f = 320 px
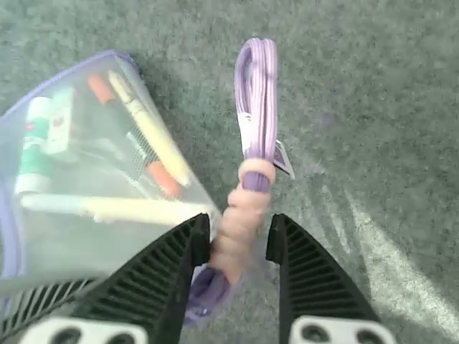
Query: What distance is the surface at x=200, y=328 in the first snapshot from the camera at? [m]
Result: 0.279
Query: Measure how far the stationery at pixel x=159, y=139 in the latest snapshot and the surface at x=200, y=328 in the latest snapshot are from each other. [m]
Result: 0.173
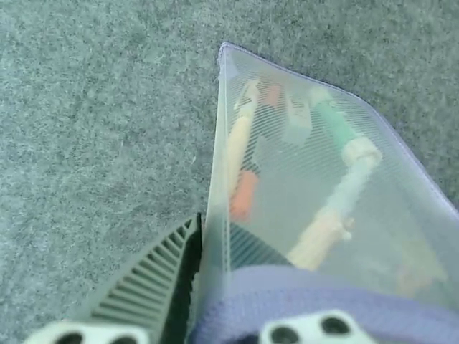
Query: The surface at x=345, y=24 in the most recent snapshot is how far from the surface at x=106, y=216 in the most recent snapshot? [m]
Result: 0.238
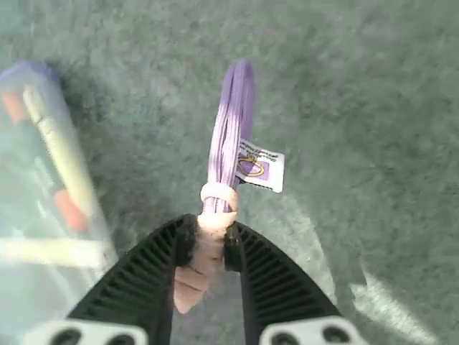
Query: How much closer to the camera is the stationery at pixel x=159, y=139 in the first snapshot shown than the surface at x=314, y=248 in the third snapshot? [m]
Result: 0.064
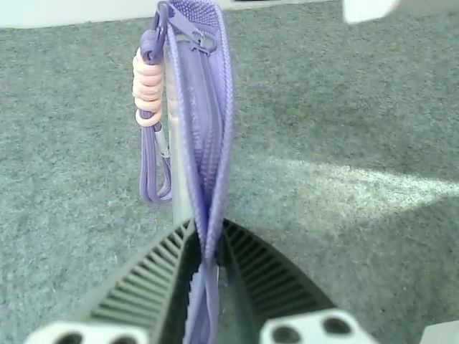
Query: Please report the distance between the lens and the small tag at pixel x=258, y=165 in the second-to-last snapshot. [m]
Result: 0.138
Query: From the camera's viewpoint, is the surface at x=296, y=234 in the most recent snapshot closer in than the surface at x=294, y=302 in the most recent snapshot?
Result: no
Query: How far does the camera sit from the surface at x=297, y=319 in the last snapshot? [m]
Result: 0.077
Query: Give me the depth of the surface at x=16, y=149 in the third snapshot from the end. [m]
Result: 0.225
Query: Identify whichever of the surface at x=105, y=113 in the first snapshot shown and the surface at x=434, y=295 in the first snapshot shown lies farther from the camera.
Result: surface at x=434, y=295 in the first snapshot shown
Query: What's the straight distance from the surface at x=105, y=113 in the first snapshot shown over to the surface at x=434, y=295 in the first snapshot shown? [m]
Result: 0.303
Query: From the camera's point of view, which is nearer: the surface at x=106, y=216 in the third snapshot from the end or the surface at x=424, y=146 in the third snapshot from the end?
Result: surface at x=106, y=216 in the third snapshot from the end
